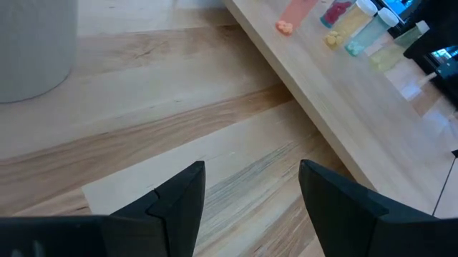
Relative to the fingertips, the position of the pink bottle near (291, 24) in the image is higher.
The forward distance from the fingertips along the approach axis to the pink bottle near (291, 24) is 20.5 cm.
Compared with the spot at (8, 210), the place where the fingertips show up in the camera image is higher.
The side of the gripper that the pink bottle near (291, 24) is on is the right.
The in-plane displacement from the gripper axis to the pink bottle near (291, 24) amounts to 6.1 cm right and 8.1 cm up.
